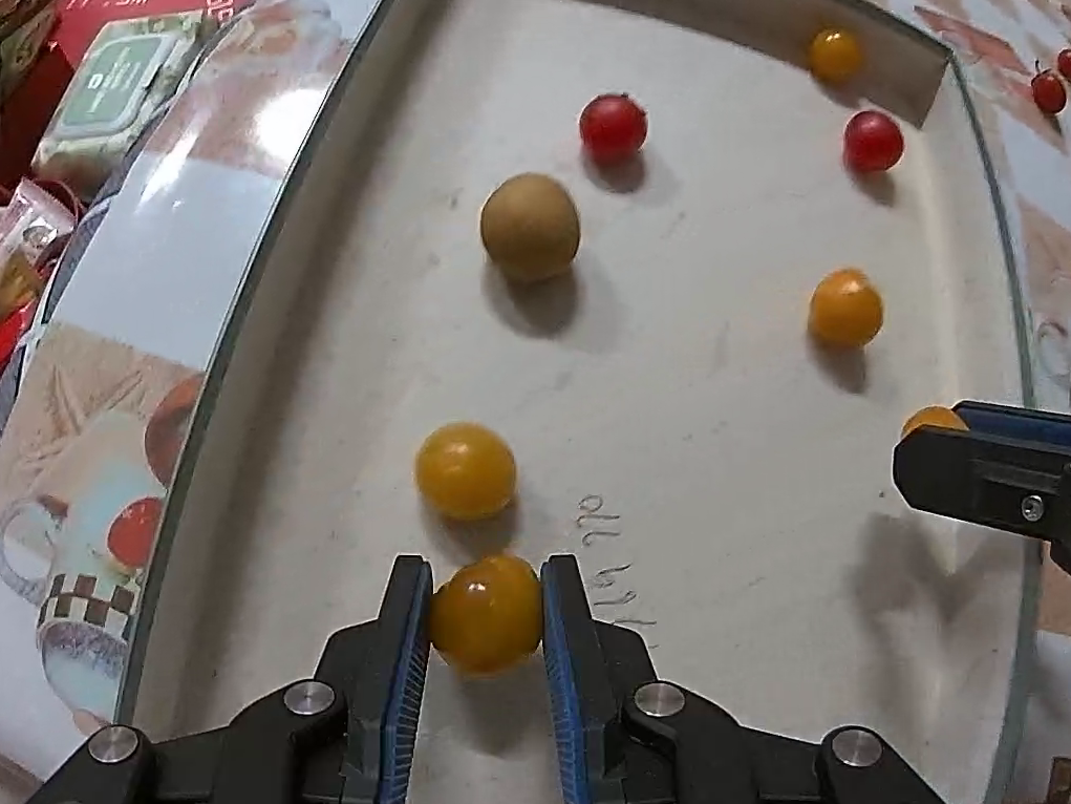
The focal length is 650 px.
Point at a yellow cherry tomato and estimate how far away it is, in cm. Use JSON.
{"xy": [466, 471], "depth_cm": 13.2}
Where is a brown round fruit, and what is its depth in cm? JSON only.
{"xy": [529, 228], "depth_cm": 14.6}
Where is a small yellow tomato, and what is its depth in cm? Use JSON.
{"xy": [835, 55], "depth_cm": 19.5}
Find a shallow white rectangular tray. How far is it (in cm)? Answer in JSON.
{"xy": [314, 186], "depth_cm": 14.8}
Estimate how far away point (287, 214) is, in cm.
13.7
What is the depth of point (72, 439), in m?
0.151
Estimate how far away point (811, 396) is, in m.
0.165
